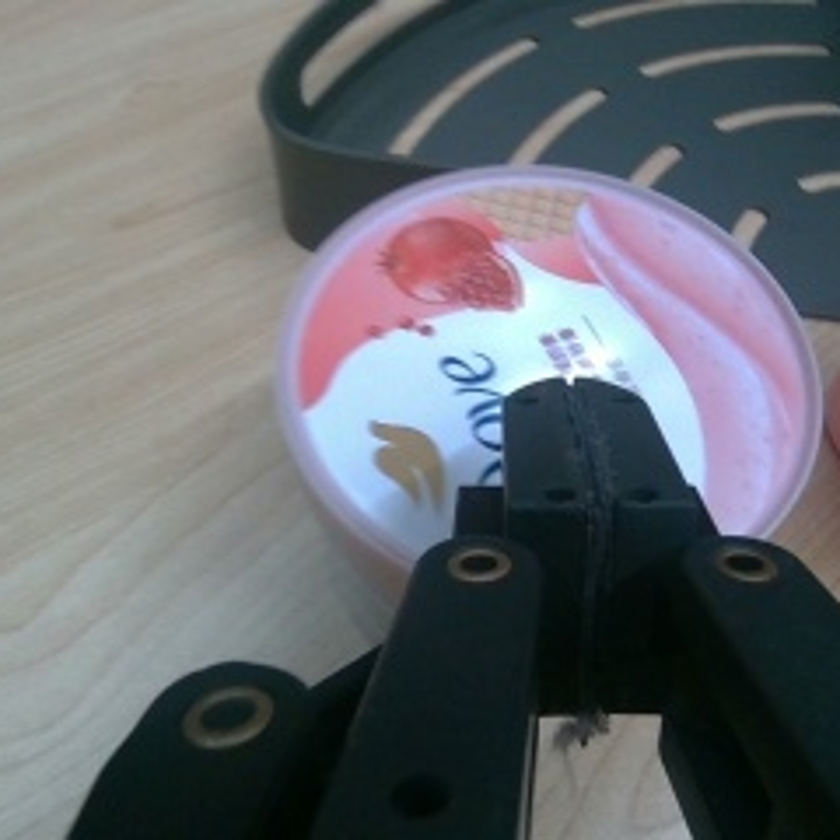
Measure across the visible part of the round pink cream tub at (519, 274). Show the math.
Actual size ~ 9.1 cm
Edge pixels: (283, 408), (797, 321)
Size in the image = sqrt((797 - 283)**2 + (408 - 321)**2) = 521 px
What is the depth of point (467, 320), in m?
0.141
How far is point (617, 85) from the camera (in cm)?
29.5
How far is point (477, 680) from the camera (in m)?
0.060
